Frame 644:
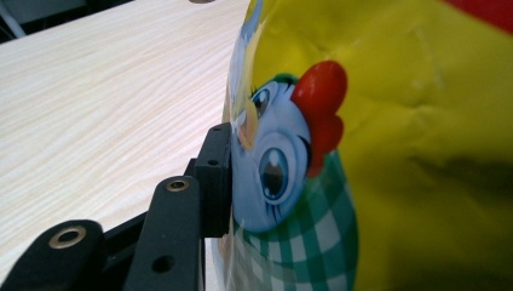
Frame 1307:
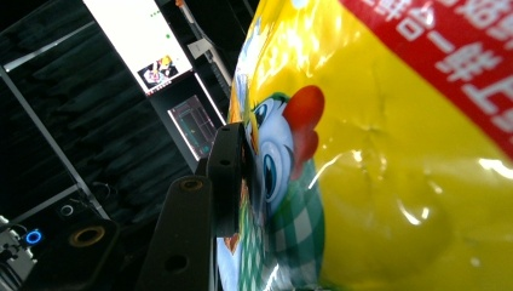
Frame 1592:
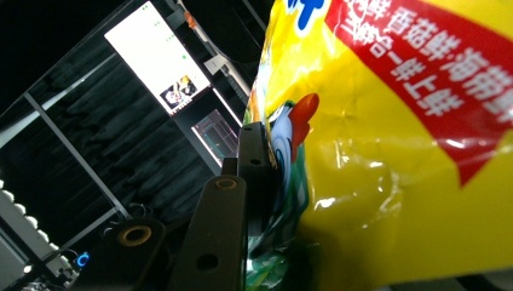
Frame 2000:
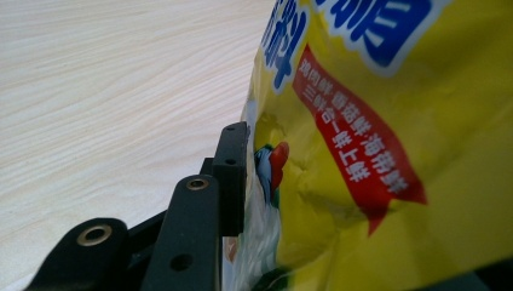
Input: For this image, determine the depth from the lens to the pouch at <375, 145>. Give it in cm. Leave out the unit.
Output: 5
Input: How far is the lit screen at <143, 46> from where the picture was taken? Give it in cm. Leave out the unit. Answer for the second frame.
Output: 166
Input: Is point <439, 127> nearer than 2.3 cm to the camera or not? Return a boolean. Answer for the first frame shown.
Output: false
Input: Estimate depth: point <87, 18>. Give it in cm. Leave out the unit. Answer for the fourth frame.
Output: 32
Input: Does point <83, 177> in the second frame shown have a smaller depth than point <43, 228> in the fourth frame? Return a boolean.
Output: false
